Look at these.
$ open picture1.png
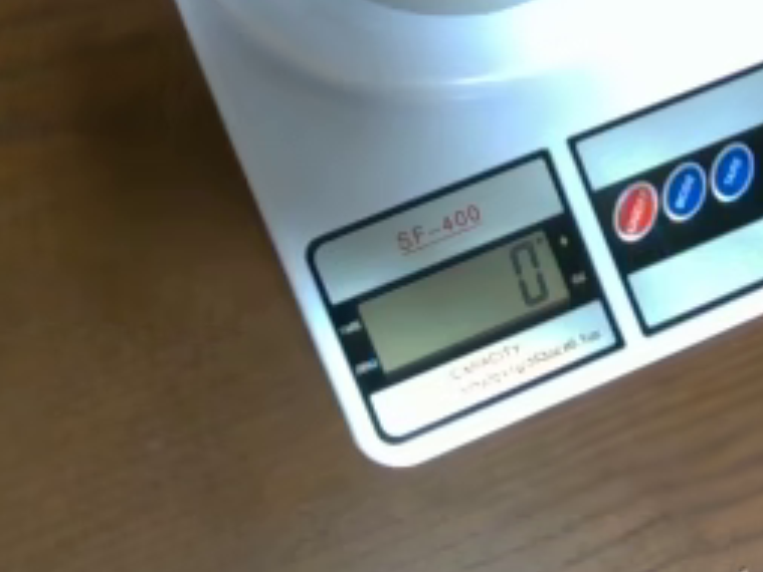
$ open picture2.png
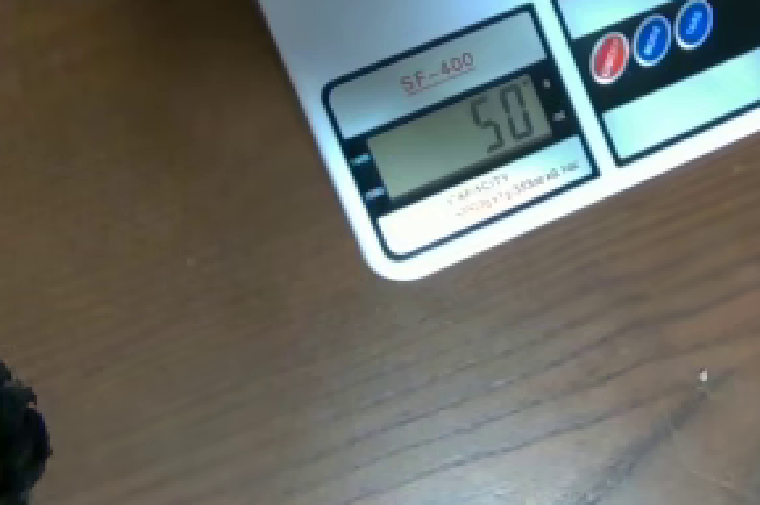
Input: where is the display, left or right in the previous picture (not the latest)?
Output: right
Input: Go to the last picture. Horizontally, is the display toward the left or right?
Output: right
